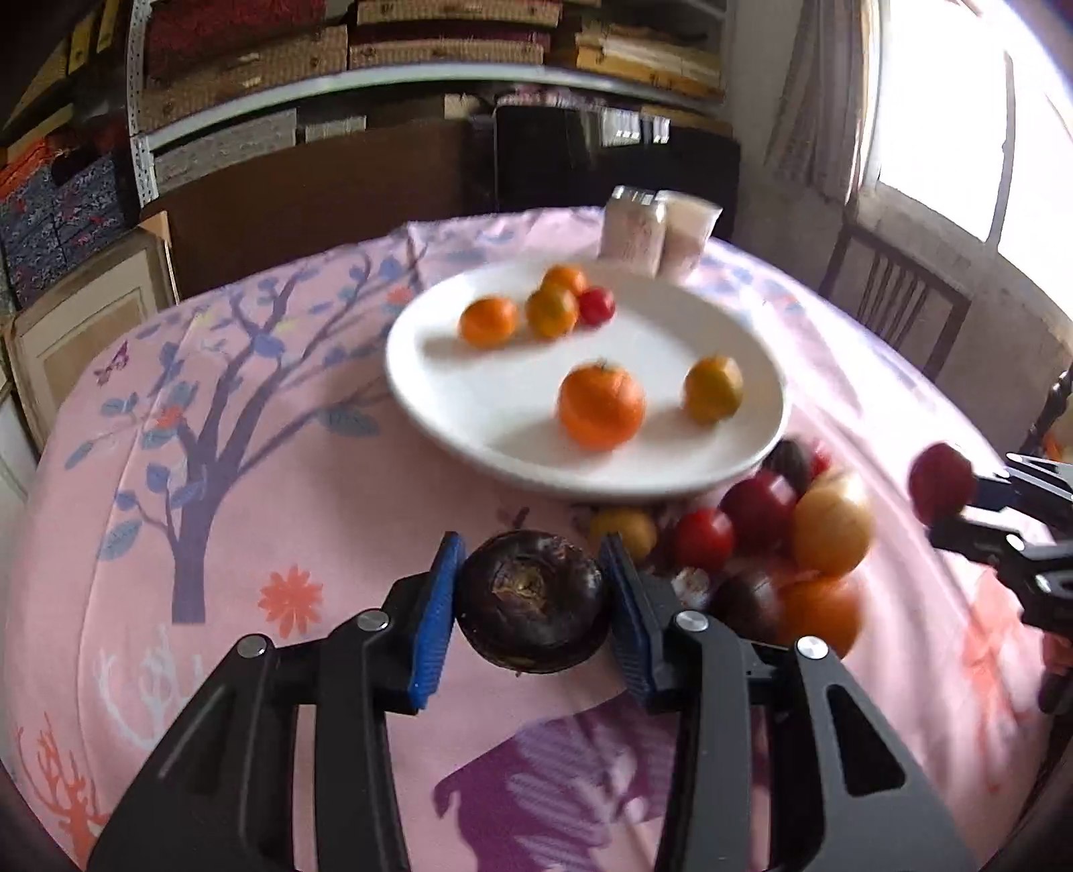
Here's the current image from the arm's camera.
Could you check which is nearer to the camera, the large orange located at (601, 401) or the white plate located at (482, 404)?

the large orange

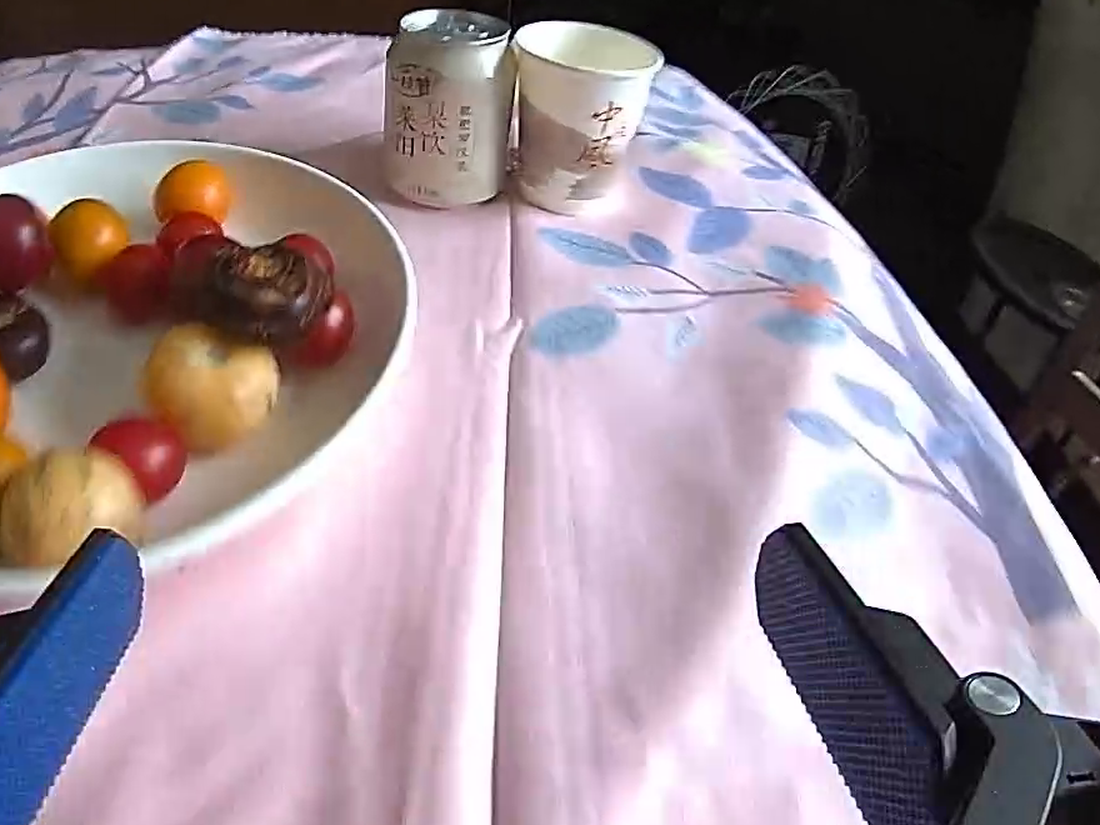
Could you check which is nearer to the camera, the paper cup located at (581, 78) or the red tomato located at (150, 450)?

the red tomato

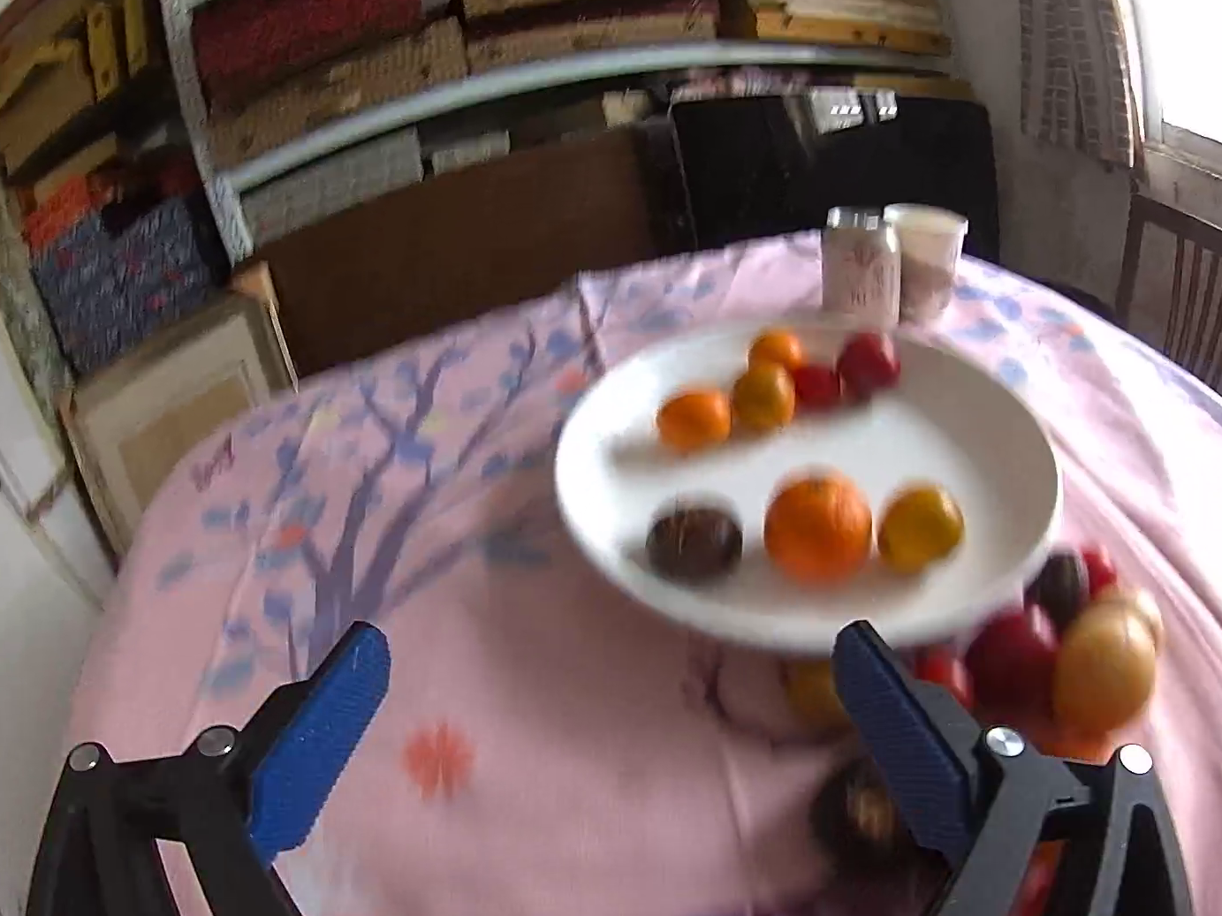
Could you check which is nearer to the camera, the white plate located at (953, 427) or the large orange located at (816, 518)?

the large orange

